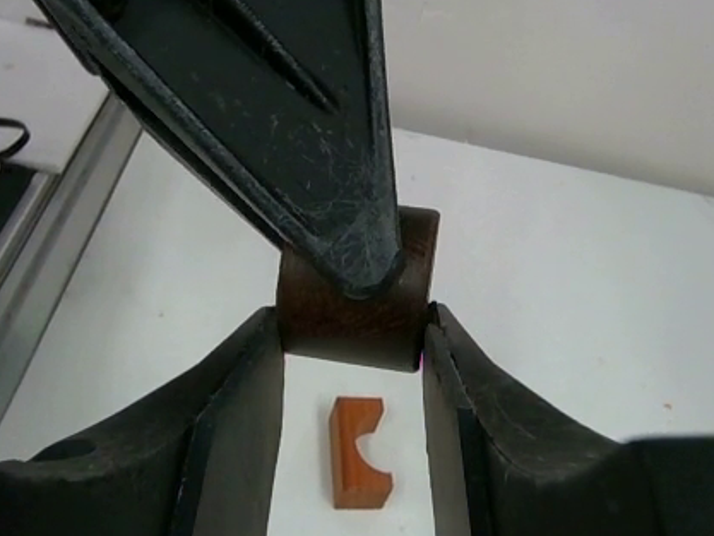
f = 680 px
- Can you tell if the spot at pixel (x=468, y=499) is closer to the camera than the spot at pixel (x=273, y=249)?
A) No
B) Yes
- B
- Length of the straight line joining the spot at pixel (x=529, y=374) and the spot at pixel (x=468, y=499)?
A) 269 millimetres
B) 446 millimetres
- B
- What's the camera depth reading for the spot at pixel (x=187, y=199)?
A) 181 millimetres
B) 546 millimetres
C) 314 millimetres
- B
- Please verify whether the lens is less than 400 millimetres from the spot at pixel (x=529, y=374).
A) Yes
B) No
- B
- is the spot at pixel (x=220, y=437) behind the spot at pixel (x=536, y=41) depth-wise
A) Yes
B) No
- B
- depth from camera for the spot at pixel (x=77, y=117)
A) 310 millimetres
B) 582 millimetres
C) 1093 millimetres
- B
